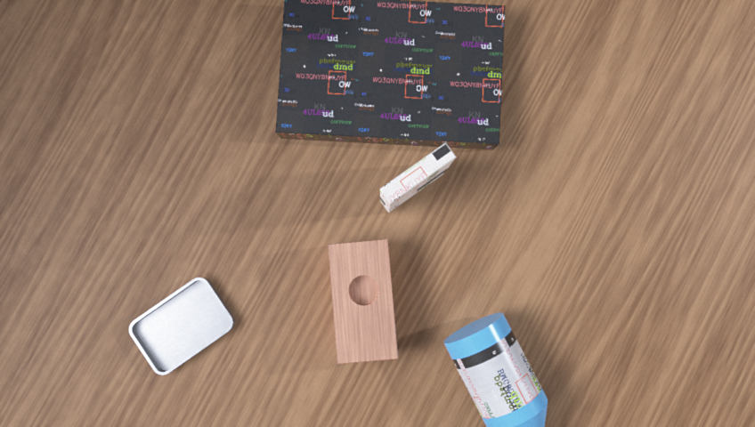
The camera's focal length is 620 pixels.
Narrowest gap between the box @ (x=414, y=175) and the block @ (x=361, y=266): 1.0 in
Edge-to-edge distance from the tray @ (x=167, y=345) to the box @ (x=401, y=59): 5.8 in
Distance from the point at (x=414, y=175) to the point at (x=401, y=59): 5.4 in
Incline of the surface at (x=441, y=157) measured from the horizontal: 0 degrees
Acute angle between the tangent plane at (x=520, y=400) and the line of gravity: 80 degrees
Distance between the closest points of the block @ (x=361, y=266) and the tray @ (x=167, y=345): 3.7 in
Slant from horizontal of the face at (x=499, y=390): 14 degrees
